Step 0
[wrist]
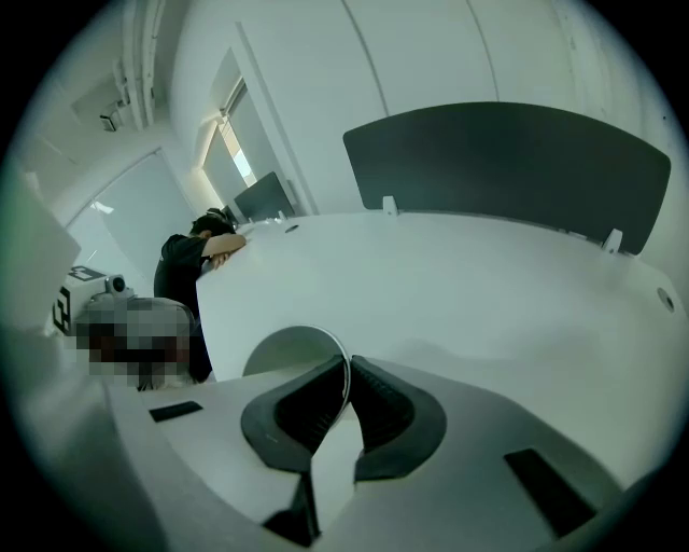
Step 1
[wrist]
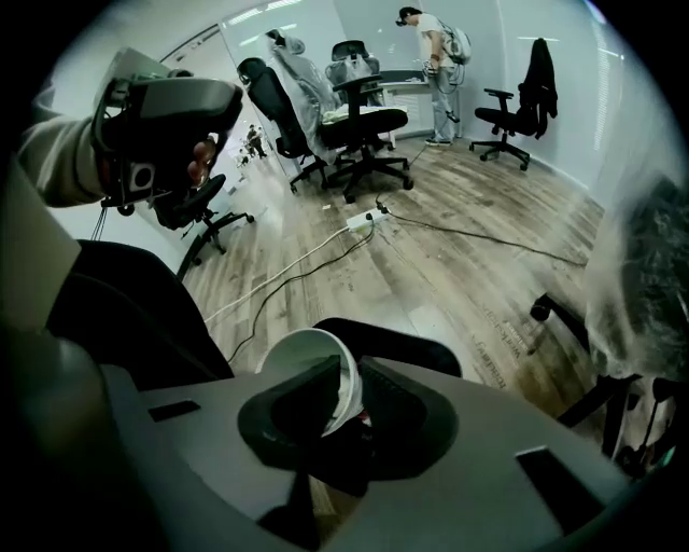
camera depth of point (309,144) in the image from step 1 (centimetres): 84.2
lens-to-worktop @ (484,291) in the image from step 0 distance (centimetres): 20.0
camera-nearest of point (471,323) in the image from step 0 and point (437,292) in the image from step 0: point (471,323) in the image from step 0
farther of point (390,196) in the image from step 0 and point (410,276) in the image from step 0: point (390,196) in the image from step 0
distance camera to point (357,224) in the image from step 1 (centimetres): 79.8
